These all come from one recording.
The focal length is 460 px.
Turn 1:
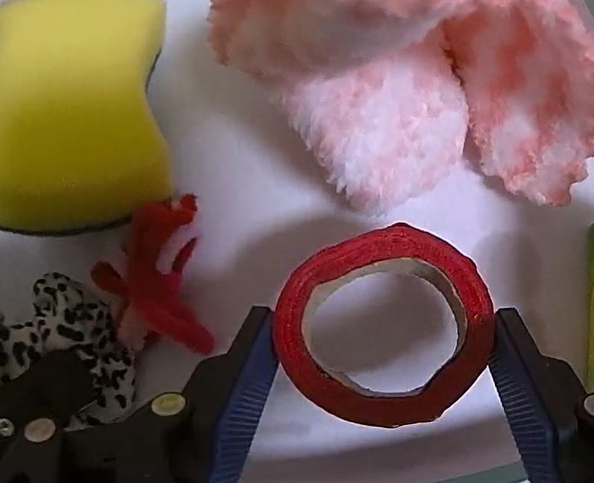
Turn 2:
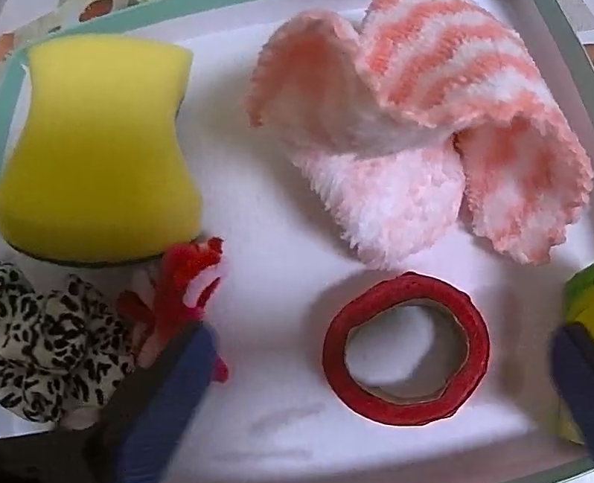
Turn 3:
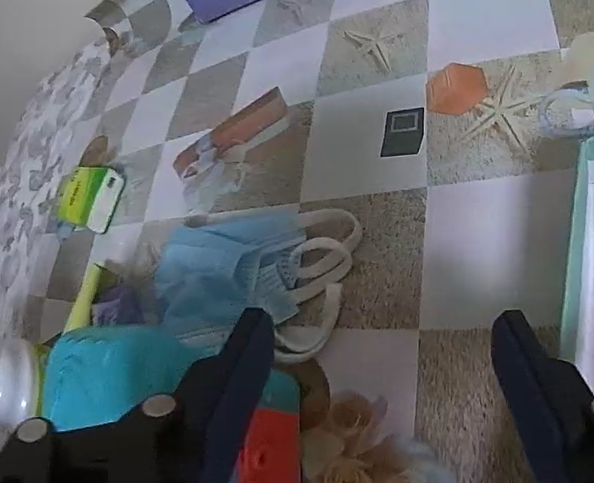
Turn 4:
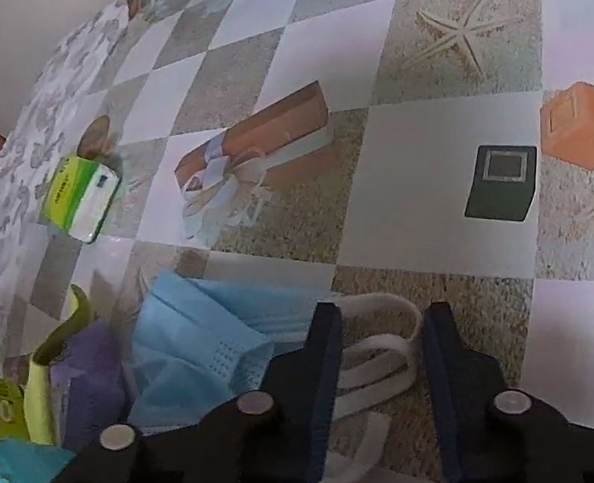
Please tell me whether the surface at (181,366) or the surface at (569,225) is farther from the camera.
The surface at (181,366)
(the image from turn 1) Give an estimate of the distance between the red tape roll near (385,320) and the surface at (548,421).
7.8 centimeters
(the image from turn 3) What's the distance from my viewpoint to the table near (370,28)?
24.0 centimeters
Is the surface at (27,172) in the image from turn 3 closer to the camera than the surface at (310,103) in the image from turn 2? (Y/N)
N
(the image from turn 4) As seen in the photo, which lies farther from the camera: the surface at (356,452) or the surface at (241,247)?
The surface at (241,247)
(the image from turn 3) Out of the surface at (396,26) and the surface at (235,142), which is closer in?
The surface at (396,26)
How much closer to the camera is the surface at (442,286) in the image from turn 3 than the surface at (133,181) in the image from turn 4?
9.0 centimeters
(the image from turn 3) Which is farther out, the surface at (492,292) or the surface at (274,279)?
The surface at (274,279)
